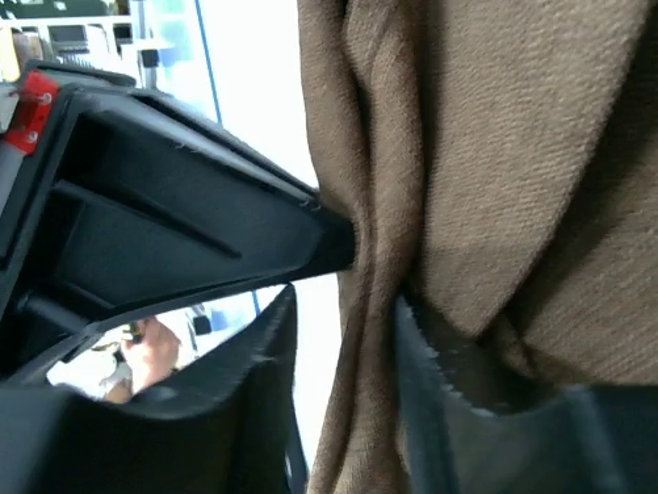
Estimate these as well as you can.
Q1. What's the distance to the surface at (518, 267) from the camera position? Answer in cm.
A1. 9.8 cm.

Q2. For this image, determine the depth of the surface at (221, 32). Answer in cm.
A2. 34.0 cm.

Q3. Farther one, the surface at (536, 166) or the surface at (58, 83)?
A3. The surface at (58, 83).

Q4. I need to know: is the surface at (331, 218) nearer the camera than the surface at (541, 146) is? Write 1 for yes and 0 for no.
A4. 0

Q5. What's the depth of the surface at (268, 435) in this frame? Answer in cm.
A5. 11.5 cm.

